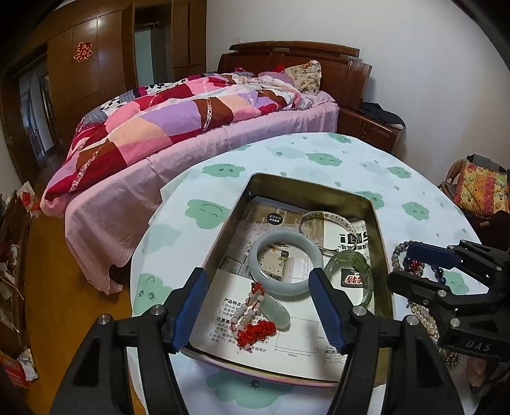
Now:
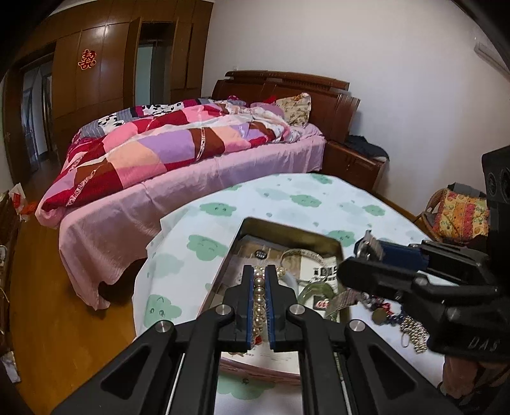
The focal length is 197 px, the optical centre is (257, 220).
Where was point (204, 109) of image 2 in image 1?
[209, 80]
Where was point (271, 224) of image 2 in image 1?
[285, 180]
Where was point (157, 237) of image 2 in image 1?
[159, 208]
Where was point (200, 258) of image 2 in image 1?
[200, 226]
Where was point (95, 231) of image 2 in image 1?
[100, 213]
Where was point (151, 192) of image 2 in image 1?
[157, 167]
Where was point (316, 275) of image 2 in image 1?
[342, 243]
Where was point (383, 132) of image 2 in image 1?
[398, 99]
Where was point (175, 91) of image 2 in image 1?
[178, 68]
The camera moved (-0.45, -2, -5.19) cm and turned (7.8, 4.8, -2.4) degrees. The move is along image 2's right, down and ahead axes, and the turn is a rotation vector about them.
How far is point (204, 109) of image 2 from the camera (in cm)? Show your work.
In image 1: (209, 80)
Lens distortion: too large to triangulate
Estimated depth ≈ 118.9 cm
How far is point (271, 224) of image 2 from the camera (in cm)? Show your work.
In image 1: (285, 180)
Lens distortion: small
Without the rotation = (285, 180) rotated by (-7.8, -4.8, 2.4) degrees = (269, 208)
Parallax in y = 208 - 224 = -16 px
Pixels from centre = 208 - 220 = -12 px
Depth = (focal length × move down - pixels from centre × move ahead) / parallax = (197 × (-2) - (-12) × (-5.19)) / (-16) = (-394 - 62.28) / (-16) = -456.28 / (-16) = 28.5 cm
